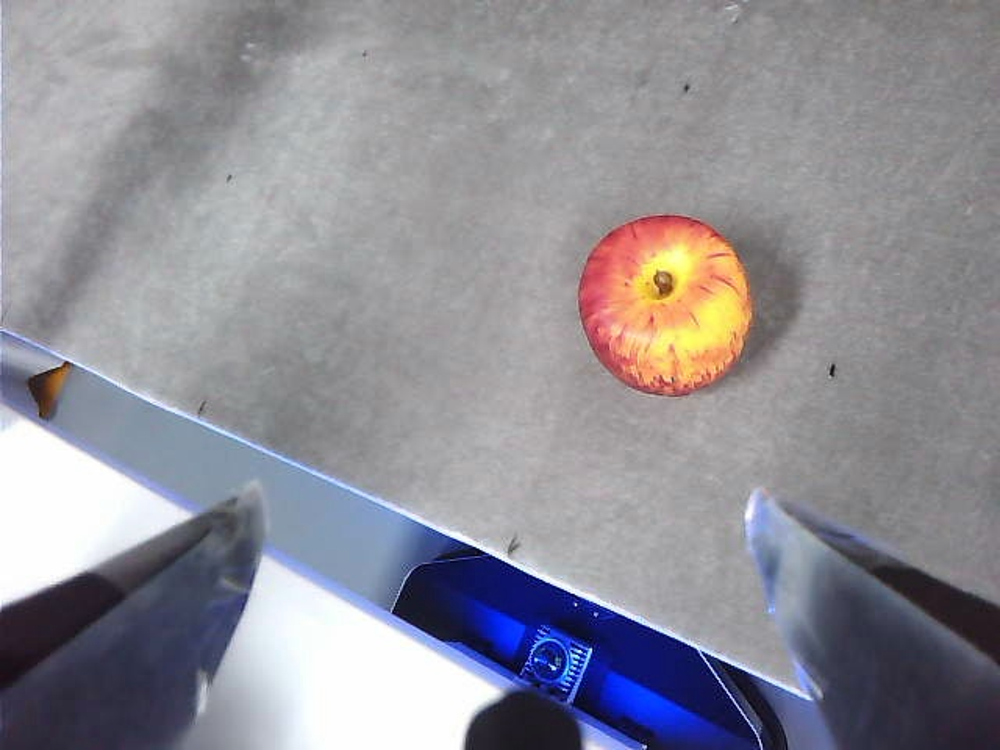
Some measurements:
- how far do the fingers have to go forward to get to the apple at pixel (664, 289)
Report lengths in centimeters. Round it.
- The remaining forward travel before the fingers are even with the apple at pixel (664, 289) is 16 centimeters.
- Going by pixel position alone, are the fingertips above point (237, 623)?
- Yes.
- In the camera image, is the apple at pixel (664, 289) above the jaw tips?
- Yes.
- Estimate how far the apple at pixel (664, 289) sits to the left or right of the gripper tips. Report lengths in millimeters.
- The side offset from the fingertips to the apple at pixel (664, 289) works out to 61 millimeters to the right.
